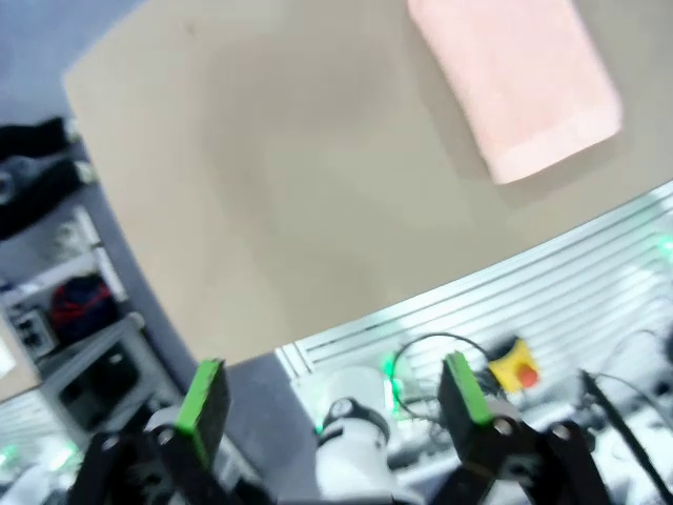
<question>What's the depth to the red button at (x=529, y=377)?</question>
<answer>60.8 cm</answer>
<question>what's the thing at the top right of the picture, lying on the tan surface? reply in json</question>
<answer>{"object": "folded pink towel"}</answer>
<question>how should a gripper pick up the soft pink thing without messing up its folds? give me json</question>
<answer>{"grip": "pinch all the folded layers together", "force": "gentle but firm", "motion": "lift slowly and keep it level"}</answer>
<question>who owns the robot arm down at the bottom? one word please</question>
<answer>unknown</answer>
